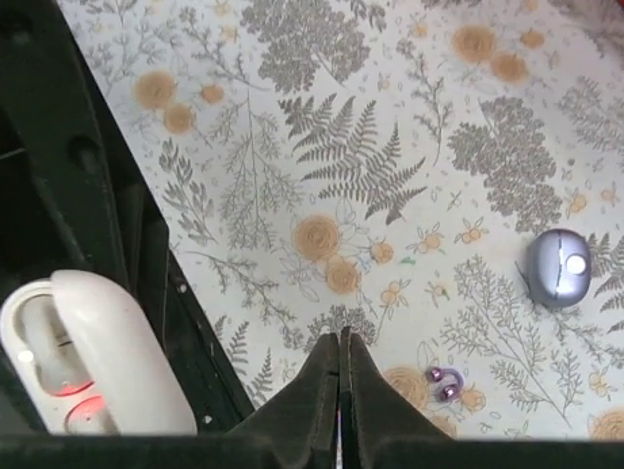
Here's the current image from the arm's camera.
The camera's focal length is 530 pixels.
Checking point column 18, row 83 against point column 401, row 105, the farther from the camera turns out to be point column 401, row 105.
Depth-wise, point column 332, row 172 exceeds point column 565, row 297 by 79 mm.
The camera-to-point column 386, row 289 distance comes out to 439 mm.
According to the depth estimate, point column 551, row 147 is 463 mm from the camera.
